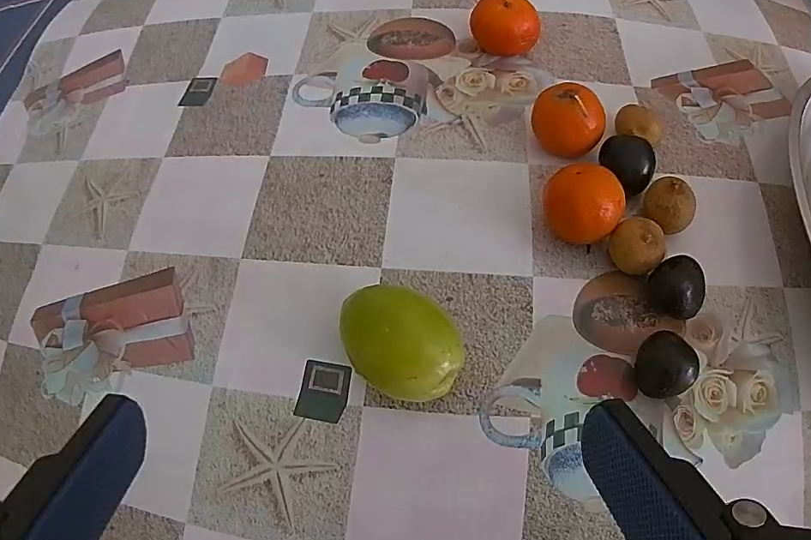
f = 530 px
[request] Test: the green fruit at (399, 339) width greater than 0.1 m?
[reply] No.
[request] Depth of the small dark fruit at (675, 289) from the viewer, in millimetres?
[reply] 183 mm.
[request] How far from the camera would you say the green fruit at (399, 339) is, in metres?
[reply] 0.178 m.
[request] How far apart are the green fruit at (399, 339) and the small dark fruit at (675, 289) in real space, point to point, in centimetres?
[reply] 11.4 cm.
